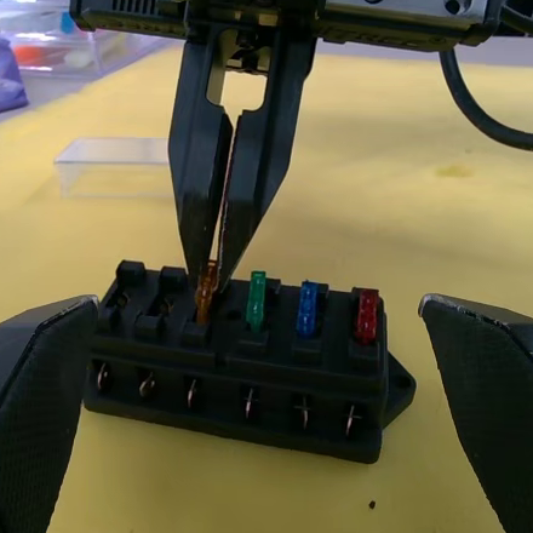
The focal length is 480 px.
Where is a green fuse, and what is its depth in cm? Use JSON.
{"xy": [256, 303], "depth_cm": 14.2}
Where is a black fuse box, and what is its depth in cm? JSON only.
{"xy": [324, 393], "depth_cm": 13.3}
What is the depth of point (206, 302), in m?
0.147
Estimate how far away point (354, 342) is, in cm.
13.6
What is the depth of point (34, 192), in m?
0.290
